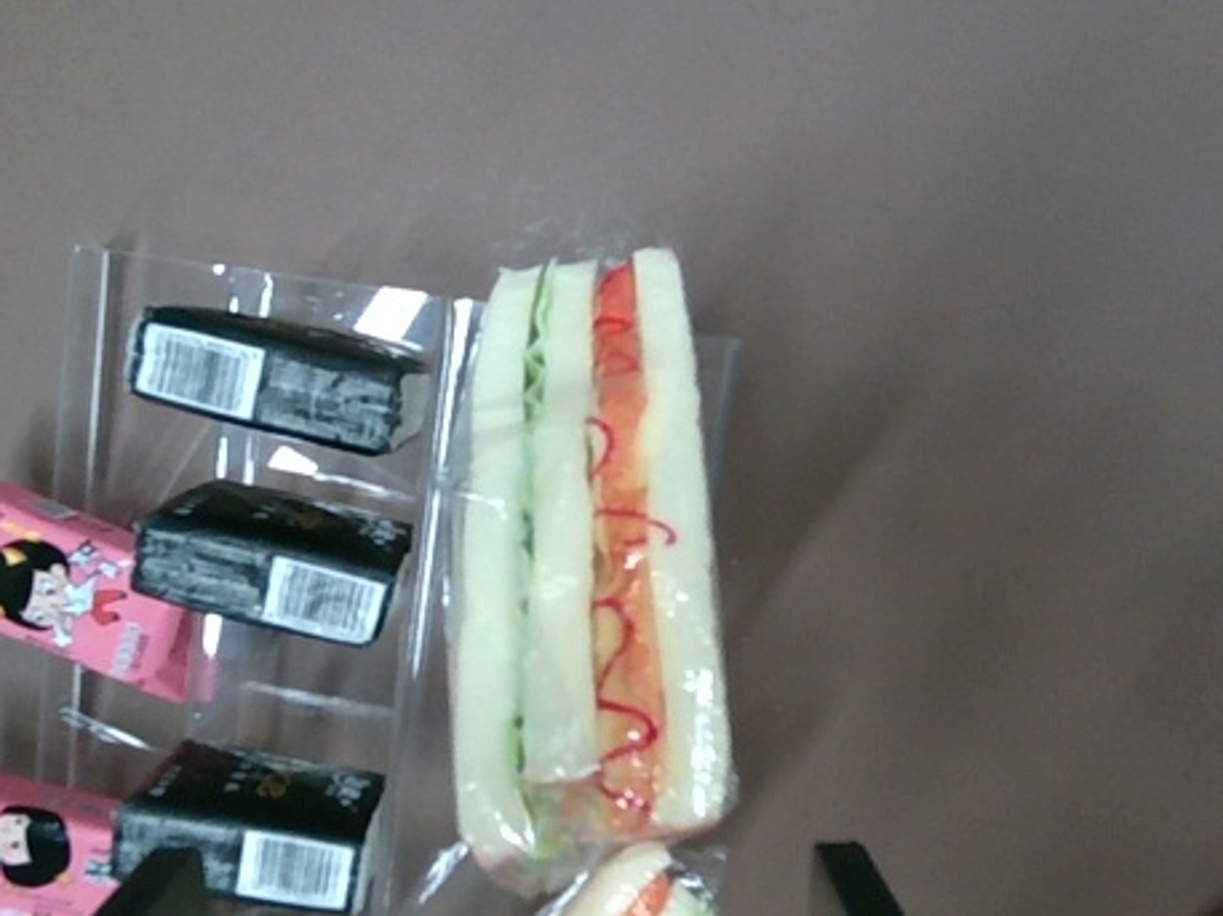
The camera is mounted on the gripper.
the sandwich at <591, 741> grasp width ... 0.054m
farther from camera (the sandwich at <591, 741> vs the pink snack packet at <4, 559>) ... The pink snack packet
